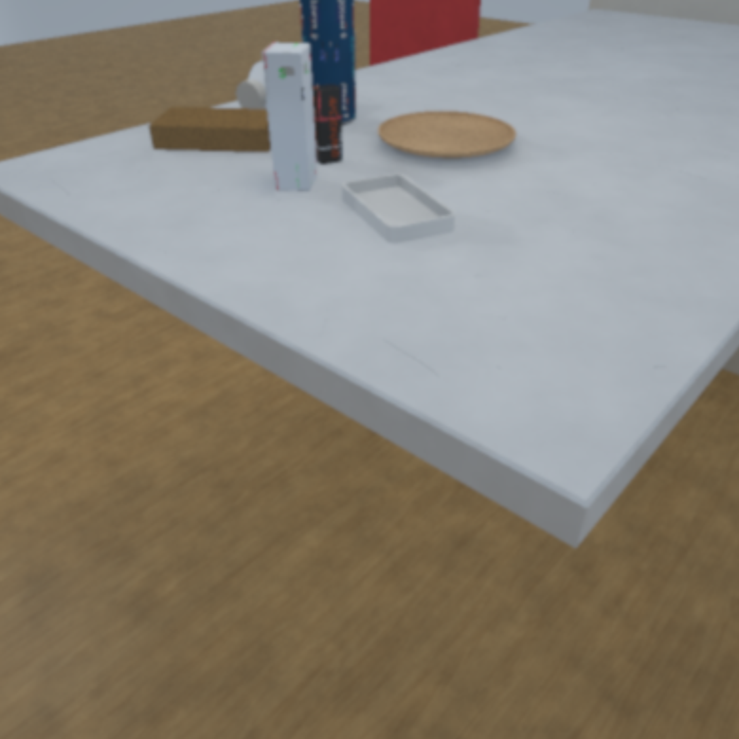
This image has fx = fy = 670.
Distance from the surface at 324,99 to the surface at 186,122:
0.148 m
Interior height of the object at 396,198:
0.010 m
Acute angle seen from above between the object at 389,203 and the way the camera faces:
24 deg
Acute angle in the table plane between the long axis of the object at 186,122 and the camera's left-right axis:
5 deg
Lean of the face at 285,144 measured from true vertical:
0 deg
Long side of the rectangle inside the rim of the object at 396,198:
0.091 m
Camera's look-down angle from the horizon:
36 deg
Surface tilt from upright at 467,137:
89 deg
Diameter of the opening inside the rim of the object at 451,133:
0.127 m
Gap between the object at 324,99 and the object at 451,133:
0.045 m
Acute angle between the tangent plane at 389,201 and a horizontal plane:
0 deg
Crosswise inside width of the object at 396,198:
0.050 m
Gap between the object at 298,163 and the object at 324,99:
0.031 m
